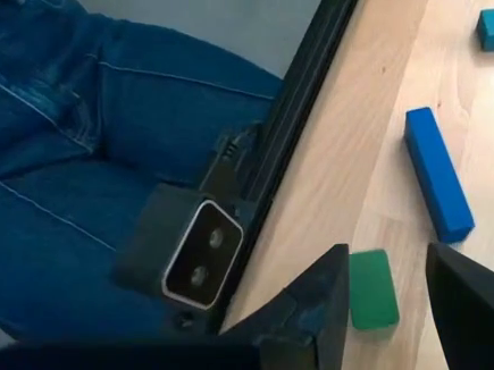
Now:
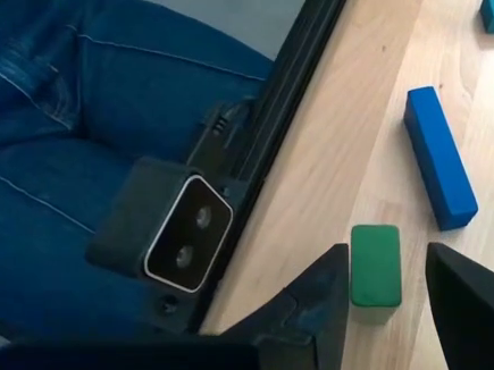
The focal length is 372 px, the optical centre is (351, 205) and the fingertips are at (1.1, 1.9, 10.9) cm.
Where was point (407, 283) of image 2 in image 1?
[408, 296]
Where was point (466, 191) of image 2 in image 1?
[463, 207]
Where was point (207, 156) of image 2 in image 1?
[218, 180]
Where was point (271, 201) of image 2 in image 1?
[280, 218]
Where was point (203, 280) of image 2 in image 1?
[217, 297]
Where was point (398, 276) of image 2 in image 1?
[394, 297]
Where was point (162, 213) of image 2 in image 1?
[178, 236]
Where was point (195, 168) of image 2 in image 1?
[207, 194]
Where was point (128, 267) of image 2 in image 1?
[148, 287]
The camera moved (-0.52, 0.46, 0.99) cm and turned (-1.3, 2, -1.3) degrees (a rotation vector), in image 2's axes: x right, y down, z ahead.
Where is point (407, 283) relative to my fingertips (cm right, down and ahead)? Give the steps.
Same point in image 1: (408, 296)
Lens distortion: small
Corrected for the turn = (408, 296) rotated by (1.3, -2, 1.3) degrees = (393, 288)
Shift in x = 393 − 407 = -14 px
Pixels from centre = 393 − 351 = 42 px
Depth = (focal length × move right − pixels from centre × move ahead) / shift = (372 × (-0.52) − 42 × 0.99) / (-14) = (-193.44 − 41.58) / (-14) = -235.02 / (-14) = 16.8 cm
Right of the camera = (x − centre x) × depth / focal length = (407 − 351) × 16.8 / 372 = 2.5 cm
Down from the camera = (y − centre y) × depth / focal length = (283 − 205) × 16.8 / 372 = 3.5 cm
Offset = (right, down, depth) − fingertips = (2.5, 3.5, 16.8) − (1.1, 1.9, 10.9) = (1.4, 1.6, 5.9) cm
Between the fingers? no
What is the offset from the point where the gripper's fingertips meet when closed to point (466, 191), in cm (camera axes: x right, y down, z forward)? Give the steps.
Same point in image 1: (463, 207)
Lens distortion: small
Corrected for the turn = (463, 207) rotated by (1.3, -2, 1.3) degrees = (449, 201)
Shift in x = 449 − 466 = -17 px
Pixels from centre = 449 − 351 = 98 px
Depth = (focal length × move right − pixels from centre × move ahead) / shift = (372 × (-0.52) − 98 × 0.99) / (-17) = (-193.44 − 97.02) / (-17) = -290.46 / (-17) = 17.1 cm
Right of the camera = (x − centre x) × depth / focal length = (466 − 351) × 17.1 / 372 = 5.3 cm
Down from the camera = (y − centre y) × depth / focal length = (191 − 205) × 17.1 / 372 = -0.6 cm
Offset = (right, down, depth) − fingertips = (5.3, -0.6, 17.1) − (1.1, 1.9, 10.9) = (4.2, -2.5, 6.2) cm
Between the fingers? no
